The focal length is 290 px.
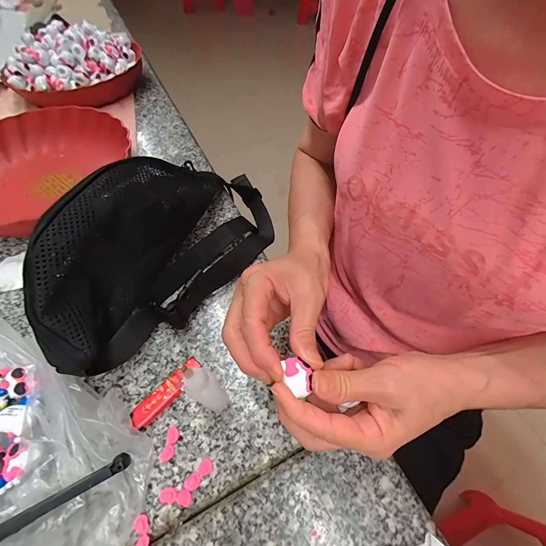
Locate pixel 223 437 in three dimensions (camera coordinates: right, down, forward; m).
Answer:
(-0.042, 0.141, 0.246)

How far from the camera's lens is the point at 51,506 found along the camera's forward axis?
0.679 feet

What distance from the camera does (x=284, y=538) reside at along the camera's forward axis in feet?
0.671

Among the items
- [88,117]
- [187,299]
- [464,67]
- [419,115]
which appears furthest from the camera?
[88,117]

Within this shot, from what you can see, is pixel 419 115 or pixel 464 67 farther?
pixel 419 115

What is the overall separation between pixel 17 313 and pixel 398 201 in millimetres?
397

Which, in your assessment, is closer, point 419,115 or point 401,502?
point 419,115

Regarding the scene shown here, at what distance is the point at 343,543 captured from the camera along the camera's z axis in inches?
7.91

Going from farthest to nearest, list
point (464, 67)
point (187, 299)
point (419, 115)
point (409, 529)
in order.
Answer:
point (187, 299) > point (409, 529) > point (419, 115) > point (464, 67)

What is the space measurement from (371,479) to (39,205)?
1.769 ft

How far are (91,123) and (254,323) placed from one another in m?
0.481

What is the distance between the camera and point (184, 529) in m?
0.211

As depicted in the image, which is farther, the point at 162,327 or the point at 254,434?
the point at 162,327

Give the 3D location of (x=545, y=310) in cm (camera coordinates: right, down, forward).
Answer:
(16.5, 2.3, 16.9)

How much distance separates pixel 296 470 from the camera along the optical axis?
0.227m

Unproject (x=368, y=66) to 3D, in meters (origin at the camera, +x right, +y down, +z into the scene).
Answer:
(0.067, -0.146, 0.202)

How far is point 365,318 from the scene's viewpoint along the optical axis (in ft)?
1.139

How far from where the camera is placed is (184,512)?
0.221m

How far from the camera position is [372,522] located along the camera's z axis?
0.206 meters

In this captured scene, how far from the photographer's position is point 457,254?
0.193 meters

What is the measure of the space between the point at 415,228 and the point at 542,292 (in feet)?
0.270

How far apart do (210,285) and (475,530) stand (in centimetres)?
79.6

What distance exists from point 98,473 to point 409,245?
11.43 inches
